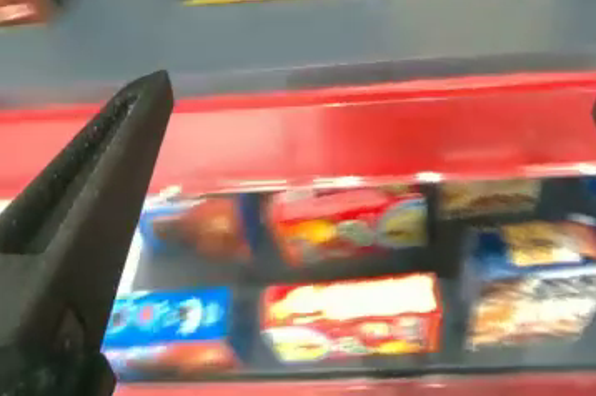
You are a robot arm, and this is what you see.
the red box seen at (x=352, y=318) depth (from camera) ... 45.2 centimetres.
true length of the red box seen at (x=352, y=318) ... 14.9 centimetres.
